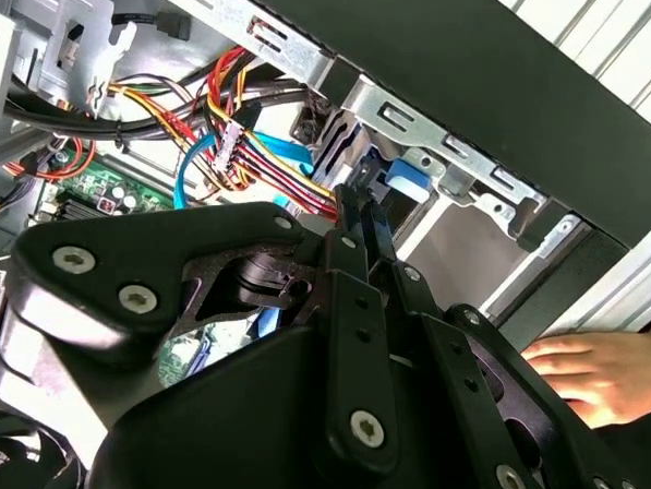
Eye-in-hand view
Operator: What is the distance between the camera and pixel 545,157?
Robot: about 143 millimetres
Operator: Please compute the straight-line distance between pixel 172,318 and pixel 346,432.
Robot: about 33 millimetres
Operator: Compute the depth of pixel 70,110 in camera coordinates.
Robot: about 236 millimetres
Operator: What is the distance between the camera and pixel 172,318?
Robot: about 71 millimetres
